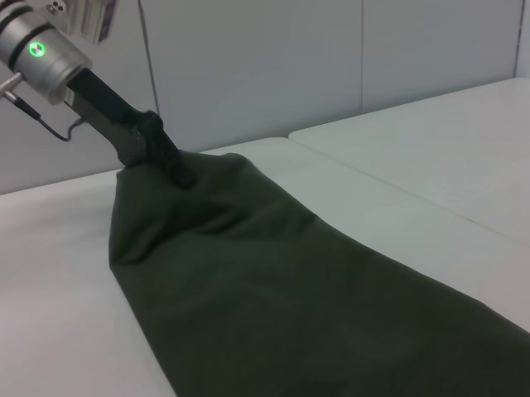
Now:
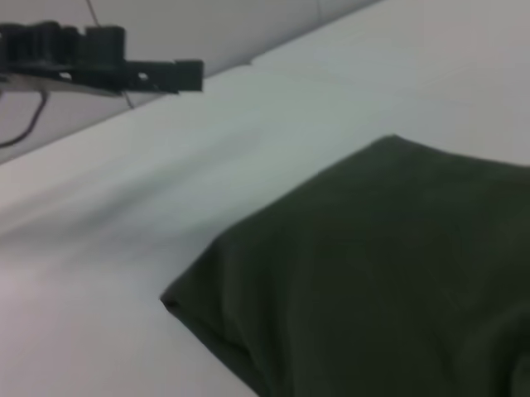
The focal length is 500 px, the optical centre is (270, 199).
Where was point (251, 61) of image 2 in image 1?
[289, 134]
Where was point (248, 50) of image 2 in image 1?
[289, 125]
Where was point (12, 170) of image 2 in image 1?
[39, 198]
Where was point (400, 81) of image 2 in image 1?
[433, 192]
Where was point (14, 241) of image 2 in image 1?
[26, 277]
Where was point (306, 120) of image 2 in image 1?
[335, 212]
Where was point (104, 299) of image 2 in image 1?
[100, 366]
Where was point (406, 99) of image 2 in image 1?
[436, 214]
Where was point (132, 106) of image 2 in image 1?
hidden
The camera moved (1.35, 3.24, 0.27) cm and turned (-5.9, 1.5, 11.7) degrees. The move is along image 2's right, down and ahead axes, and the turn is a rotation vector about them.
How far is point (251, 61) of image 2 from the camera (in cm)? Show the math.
Match in image 1: (289, 134)
Lens distortion: small
With the camera's turn undone = (289, 134) rotated by (5.9, -1.5, -11.7) degrees = (257, 80)
Disparity in y = 80 - 61 = 19 px
Pixels from centre = 80 - 199 = -119 px
Depth = (focal length × move down - pixels from centre × move ahead) / disparity = (500 × 3.24 - (-119) × 0.27) / 19 = (1620 - (-32.13)) / 19 = 1652.13 / 19 = 87.0 cm
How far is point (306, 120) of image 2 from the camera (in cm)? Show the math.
Match in image 1: (335, 212)
Lens distortion: small
With the camera's turn undone = (335, 212) rotated by (5.9, -1.5, -11.7) degrees = (318, 149)
Disparity in y = 149 - 120 = 29 px
Pixels from centre = 149 - 199 = -50 px
Depth = (focal length × move down - pixels from centre × move ahead) / disparity = (500 × 3.24 - (-50) × 0.27) / 29 = (1620 - (-13.5)) / 29 = 1633.5 / 29 = 56.3 cm
